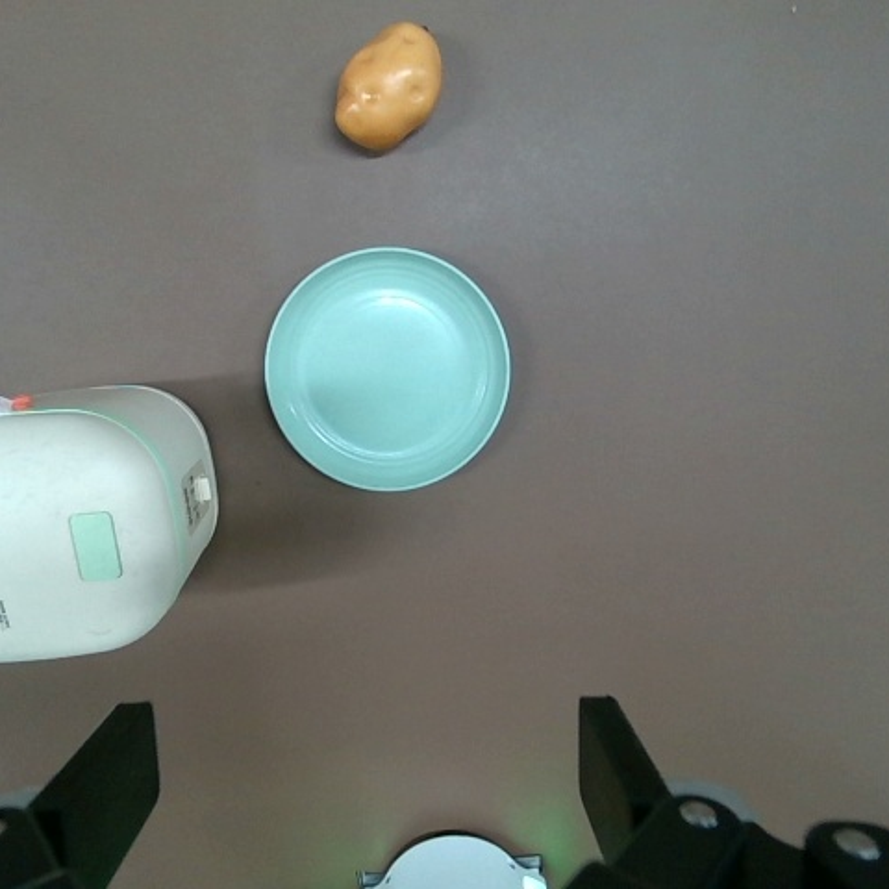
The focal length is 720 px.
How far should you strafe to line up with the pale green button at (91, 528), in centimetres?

That's 19.3 centimetres left.

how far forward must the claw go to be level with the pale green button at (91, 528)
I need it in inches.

Approx. 11.0 inches.

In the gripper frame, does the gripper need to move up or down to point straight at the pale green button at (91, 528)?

Go down.

